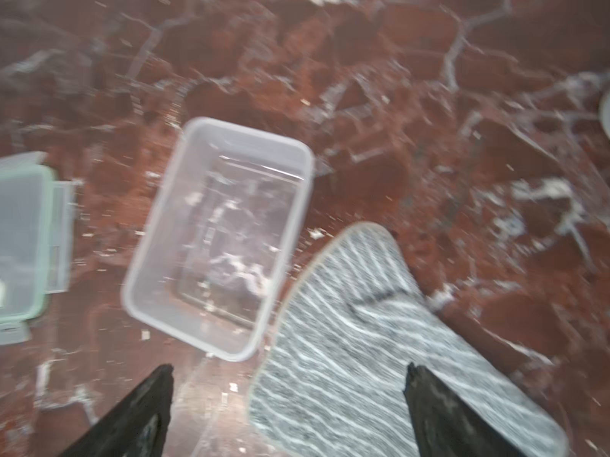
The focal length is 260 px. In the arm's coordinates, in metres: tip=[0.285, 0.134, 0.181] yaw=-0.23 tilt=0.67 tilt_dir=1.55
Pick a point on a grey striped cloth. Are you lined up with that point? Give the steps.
Grey striped cloth: at (357, 324)
Going straight down, the gripper lands at: (317, 318)
Offset right in the picture ≈ 0.038 m
Offset up in the picture ≈ -0.004 m
Picture right, in the arm's axes = (cos(yaw), sin(yaw)) = (cos(-0.23), sin(-0.23)) = (0.974, -0.228)
Picture up, in the arm's axes = (-sin(yaw), cos(yaw)) = (0.228, 0.974)
Move = offset right × picture right + offset up × picture up = 0.038 × (0.974, -0.228) + (-0.004) × (0.228, 0.974) = (0.036, -0.013) m
New position = tip + move = (0.285, 0.134) + (0.036, -0.013) = (0.321, 0.121) m
Distance to move = √(0.036² + (-0.013)²) = 0.038 m
Lined up (within 0.02 m)? 0.038 ≥ 0.02, so no
